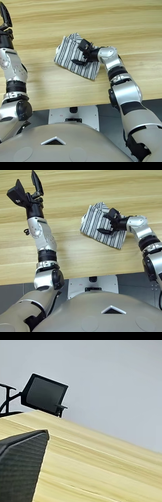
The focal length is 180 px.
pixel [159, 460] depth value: 72.5cm
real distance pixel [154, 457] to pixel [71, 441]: 36.8cm
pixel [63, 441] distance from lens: 62.9cm
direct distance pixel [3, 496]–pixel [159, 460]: 75.6cm
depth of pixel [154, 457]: 74.5cm
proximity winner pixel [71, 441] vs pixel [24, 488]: pixel [24, 488]
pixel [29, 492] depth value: 8.7cm
